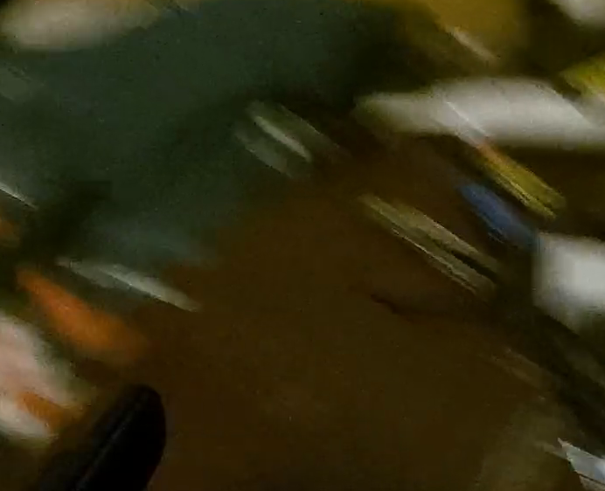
Operator: need distance pixel (144, 259) to pixel (304, 13)
Options: 1734 mm | 487 mm | 258 mm | 919 mm
Robot: 258 mm
Operator: need distance pixel (255, 14) to the dark green patterned garment at (120, 108)
Options: 98 mm | 56 mm | 169 mm
Robot: 169 mm
Operator: need distance pixel (66, 176) to pixel (92, 113)
Options: 162 mm | 75 mm | 348 mm | 35 mm
Robot: 75 mm
Operator: need distance pixel (135, 23) to pixel (156, 98)
Options: 244 mm | 133 mm
Robot: 133 mm
Operator: what depth is pixel (135, 23) at
Options: 561 mm | 1013 mm
Robot: 561 mm
